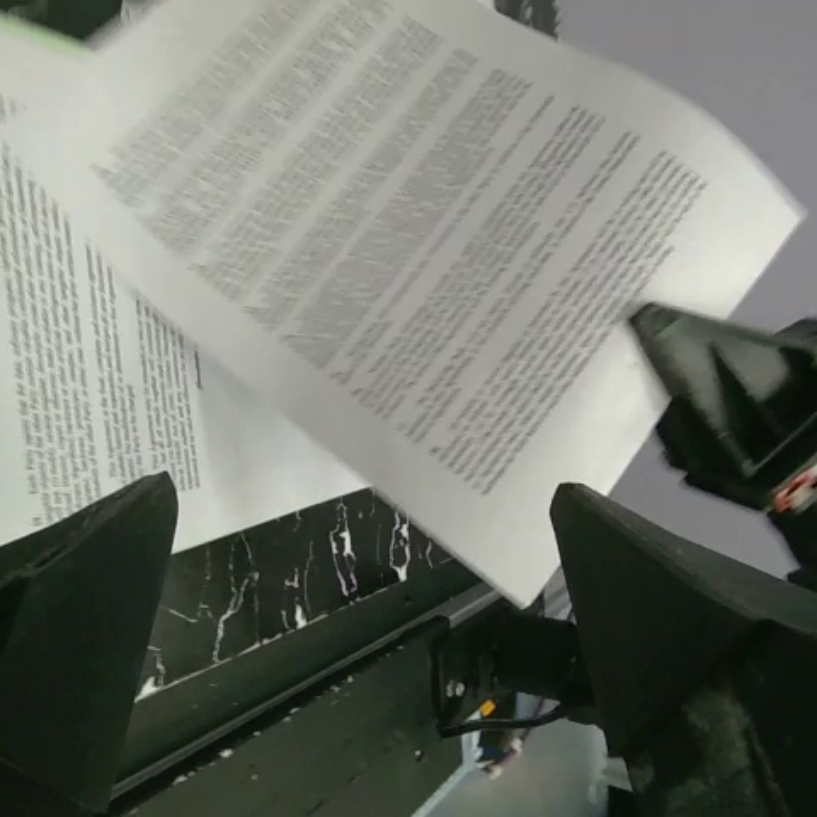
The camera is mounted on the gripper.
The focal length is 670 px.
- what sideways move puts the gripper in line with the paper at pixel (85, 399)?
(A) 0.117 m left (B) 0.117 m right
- (A) 0.117 m left
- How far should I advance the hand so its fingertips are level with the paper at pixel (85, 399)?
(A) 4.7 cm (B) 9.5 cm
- (B) 9.5 cm
